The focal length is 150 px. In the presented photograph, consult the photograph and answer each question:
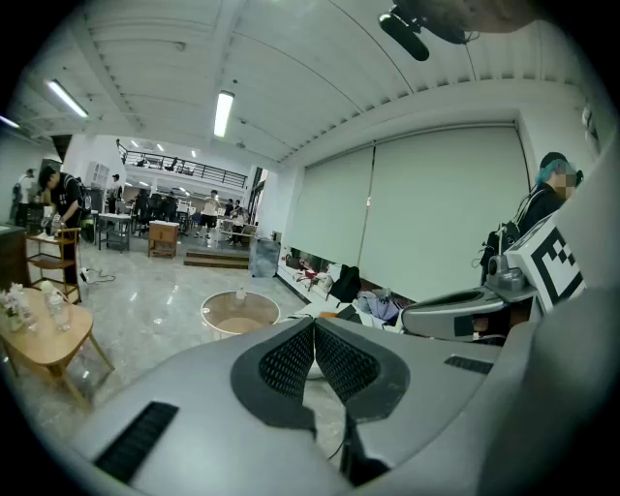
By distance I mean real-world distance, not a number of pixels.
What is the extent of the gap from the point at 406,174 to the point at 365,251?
1045mm

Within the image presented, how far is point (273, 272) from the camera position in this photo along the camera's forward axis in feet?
10.18

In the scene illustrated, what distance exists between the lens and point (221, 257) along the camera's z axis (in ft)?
10.14

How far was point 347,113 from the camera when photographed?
162.2 cm

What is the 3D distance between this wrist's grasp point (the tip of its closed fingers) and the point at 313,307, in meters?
1.62

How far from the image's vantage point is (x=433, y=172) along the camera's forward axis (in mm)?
1167

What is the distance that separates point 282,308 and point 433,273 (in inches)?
73.15

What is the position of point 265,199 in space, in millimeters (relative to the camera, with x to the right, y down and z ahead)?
(-1395, -1460, 4277)

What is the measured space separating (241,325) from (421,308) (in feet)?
4.58

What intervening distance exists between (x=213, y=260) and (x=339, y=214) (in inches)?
112.31

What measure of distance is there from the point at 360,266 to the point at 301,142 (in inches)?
103.56

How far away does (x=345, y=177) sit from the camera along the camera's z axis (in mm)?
2149

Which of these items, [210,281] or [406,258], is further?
[210,281]

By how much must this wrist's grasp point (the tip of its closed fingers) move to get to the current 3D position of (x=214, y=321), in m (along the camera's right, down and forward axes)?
(-0.760, 0.531, 0.834)

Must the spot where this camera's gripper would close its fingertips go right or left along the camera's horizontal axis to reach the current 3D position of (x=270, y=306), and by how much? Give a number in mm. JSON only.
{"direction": "left", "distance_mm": 374}

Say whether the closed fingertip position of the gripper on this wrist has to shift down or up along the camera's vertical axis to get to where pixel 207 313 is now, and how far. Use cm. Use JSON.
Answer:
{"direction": "down", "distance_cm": 43.9}

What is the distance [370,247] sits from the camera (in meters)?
1.73

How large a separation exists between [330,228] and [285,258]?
128.1cm

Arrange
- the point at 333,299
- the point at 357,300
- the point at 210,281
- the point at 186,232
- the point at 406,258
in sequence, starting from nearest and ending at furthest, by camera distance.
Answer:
the point at 406,258
the point at 357,300
the point at 333,299
the point at 210,281
the point at 186,232

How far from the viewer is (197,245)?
3.23m

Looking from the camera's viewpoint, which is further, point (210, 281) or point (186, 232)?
point (186, 232)

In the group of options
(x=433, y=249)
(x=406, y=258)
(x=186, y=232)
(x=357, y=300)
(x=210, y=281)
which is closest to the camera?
(x=433, y=249)

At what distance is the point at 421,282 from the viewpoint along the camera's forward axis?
1.22 metres

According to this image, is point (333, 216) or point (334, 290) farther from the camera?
point (333, 216)

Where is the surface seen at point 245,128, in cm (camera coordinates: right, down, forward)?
(-126.0, -227.3, 221.5)

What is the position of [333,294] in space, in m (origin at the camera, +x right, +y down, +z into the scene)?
(0.282, 0.598, 1.765)

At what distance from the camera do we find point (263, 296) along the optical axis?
1303mm
